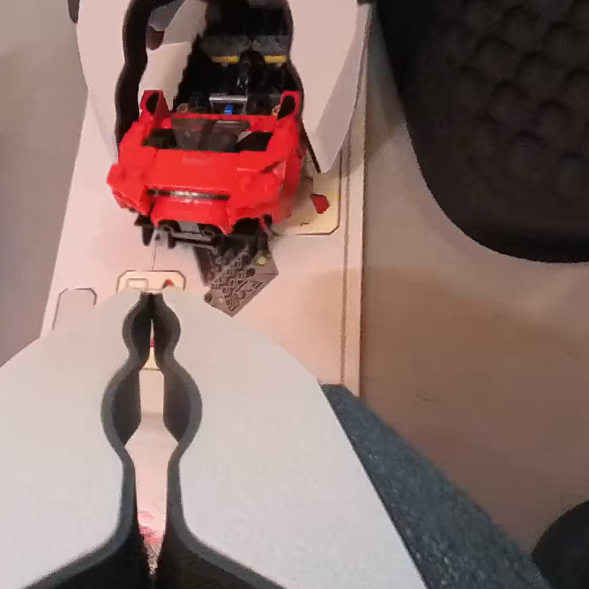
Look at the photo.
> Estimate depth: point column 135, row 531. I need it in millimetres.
~73 millimetres
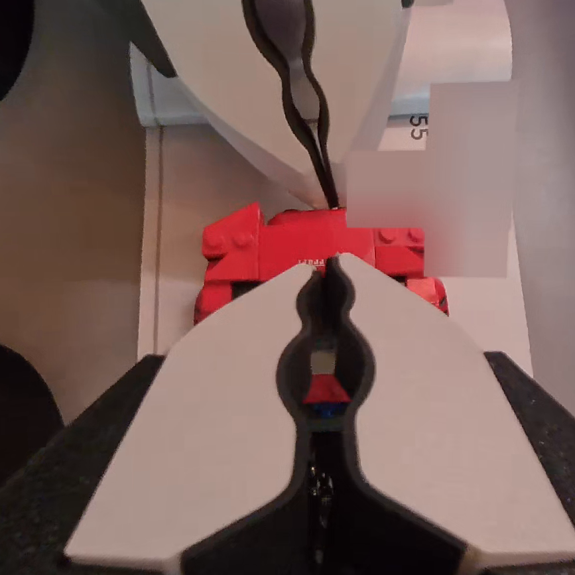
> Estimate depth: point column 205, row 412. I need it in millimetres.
~84 millimetres
